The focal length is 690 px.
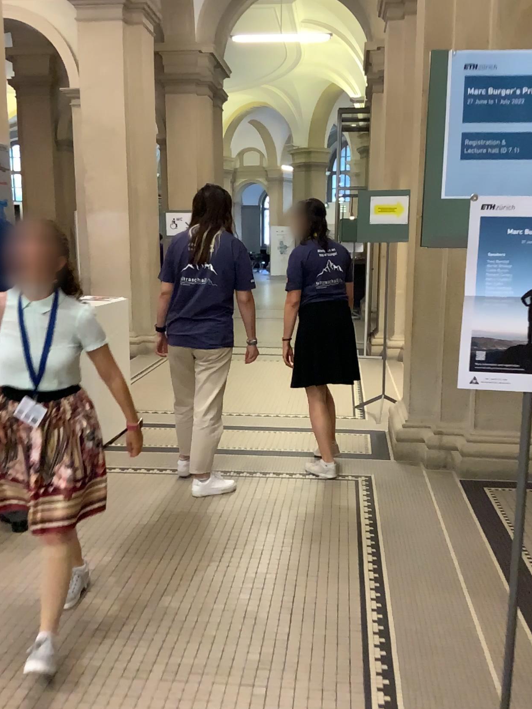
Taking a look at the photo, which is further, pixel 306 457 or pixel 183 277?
pixel 306 457

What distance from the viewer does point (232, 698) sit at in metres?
2.15

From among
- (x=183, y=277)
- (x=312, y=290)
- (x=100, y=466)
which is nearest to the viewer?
(x=100, y=466)

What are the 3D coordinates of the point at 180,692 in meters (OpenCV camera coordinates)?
(-0.27, 1.08, 2.19)

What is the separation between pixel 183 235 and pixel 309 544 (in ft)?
5.69

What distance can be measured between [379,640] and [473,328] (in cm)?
147

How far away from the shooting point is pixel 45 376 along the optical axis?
234 centimetres

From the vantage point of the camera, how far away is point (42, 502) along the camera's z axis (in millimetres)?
2408

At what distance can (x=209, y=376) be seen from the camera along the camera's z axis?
12.5ft

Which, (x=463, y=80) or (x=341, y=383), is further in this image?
(x=341, y=383)

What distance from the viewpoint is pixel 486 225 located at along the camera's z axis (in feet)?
4.80

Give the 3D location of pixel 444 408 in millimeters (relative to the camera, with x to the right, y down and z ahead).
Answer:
(1158, 353, 4427)

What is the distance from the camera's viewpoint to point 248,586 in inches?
112

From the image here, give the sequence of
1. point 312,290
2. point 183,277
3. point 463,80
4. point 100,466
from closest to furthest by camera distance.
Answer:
point 463,80, point 100,466, point 183,277, point 312,290

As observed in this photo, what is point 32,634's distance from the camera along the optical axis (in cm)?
250

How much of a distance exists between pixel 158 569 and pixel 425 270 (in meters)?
2.56

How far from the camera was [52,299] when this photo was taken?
2376mm

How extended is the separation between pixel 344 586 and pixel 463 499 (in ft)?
3.92

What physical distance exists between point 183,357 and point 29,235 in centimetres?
153

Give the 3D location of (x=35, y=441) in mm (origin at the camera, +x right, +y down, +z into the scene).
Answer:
(-786, 296, 2359)

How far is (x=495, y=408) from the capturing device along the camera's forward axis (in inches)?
165

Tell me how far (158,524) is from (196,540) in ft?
0.93

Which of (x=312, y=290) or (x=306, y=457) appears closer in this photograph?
(x=312, y=290)
